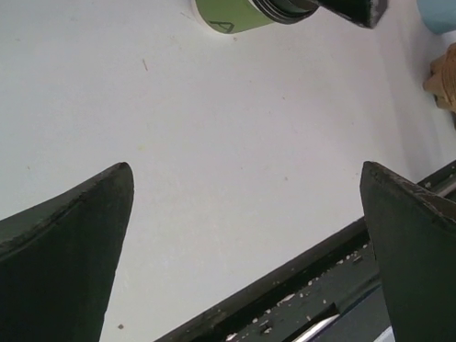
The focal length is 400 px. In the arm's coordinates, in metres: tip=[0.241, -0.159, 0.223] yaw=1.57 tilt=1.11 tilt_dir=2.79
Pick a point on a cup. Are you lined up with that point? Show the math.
Cup: pixel (238, 1)
Going straight down, the gripper lands at: (98, 170)
Gap right in the picture: about 0.080 m
Gap up in the picture: about 0.133 m
Picture right, in the arm's axes = (cos(yaw), sin(yaw)) = (cos(1.57), sin(1.57)) = (0.001, 1.000)
Picture up, in the arm's axes = (-sin(yaw), cos(yaw)) = (-1.000, 0.001)
Move = gap right * picture right + gap up * picture up = 0.080 * (0.001, 1.000) + 0.133 * (-1.000, 0.001) = (-0.133, 0.080) m
Target = tip + move = (0.241, -0.159) + (-0.133, 0.080) = (0.108, -0.079) m
Length of the move = sqrt((-0.133)^2 + 0.080^2) = 0.155 m
Lined up (within 0.02 m)? 0.155 >= 0.02, so no
